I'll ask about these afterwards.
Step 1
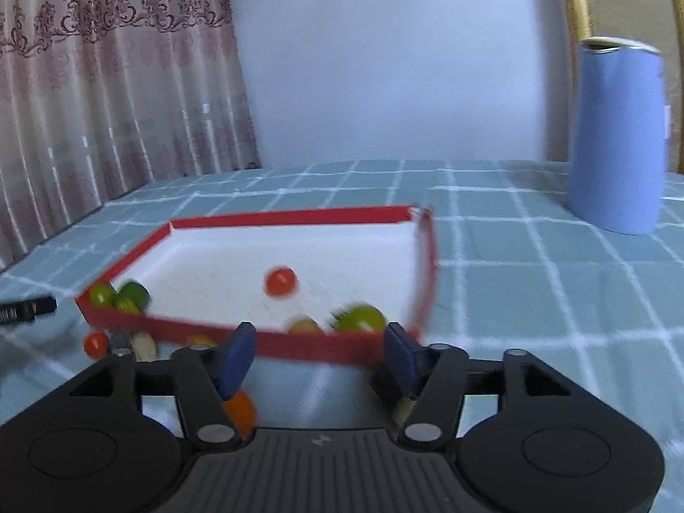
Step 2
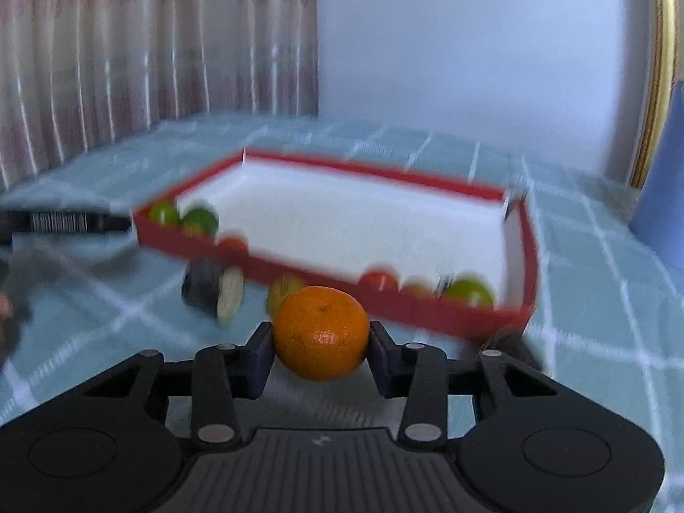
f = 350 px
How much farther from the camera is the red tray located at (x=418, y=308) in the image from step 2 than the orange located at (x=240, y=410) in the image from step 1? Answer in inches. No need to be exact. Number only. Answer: 1
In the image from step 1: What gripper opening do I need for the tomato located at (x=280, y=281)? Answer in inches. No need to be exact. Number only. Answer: 1
